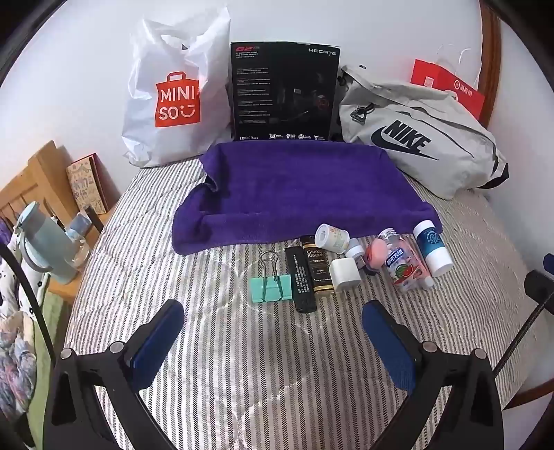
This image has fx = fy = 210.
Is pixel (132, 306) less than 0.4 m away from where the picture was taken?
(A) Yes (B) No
A
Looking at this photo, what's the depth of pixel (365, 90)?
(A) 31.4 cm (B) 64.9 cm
A
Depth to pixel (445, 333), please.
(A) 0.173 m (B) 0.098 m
A
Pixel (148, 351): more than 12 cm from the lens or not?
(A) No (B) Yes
A
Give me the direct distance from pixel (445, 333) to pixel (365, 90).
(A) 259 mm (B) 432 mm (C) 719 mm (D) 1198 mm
B
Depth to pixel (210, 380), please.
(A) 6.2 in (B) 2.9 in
A
